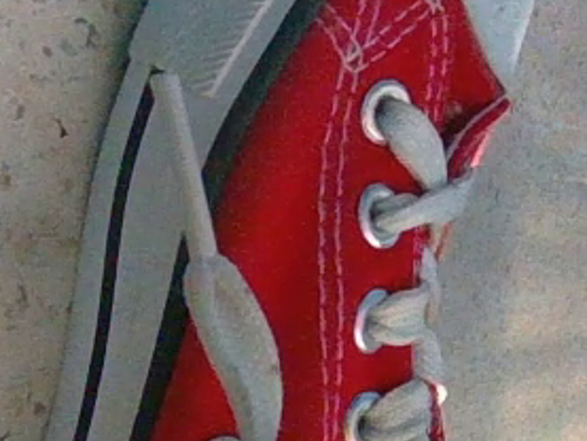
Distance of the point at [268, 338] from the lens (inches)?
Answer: Looks like 4.0 in.
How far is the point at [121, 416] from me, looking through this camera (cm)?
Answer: Around 12.0 cm.
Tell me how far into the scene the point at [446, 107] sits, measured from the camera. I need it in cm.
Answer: Its depth is about 13.8 cm.
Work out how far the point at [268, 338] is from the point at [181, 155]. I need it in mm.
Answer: That's roughly 27 mm.
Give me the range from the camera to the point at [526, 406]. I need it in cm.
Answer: About 40.3 cm from the camera.
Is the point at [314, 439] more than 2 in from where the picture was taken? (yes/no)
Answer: Yes
